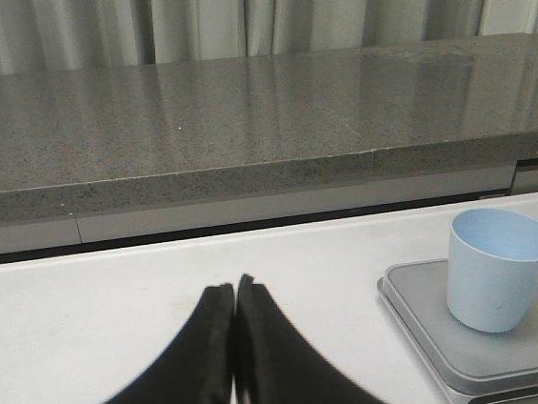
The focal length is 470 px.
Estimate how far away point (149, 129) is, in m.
0.69
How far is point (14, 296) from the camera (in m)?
0.51
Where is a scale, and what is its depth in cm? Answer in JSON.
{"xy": [486, 372], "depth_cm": 35.8}
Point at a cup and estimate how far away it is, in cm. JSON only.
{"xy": [492, 266], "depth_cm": 34.6}
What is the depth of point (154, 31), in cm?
106.9
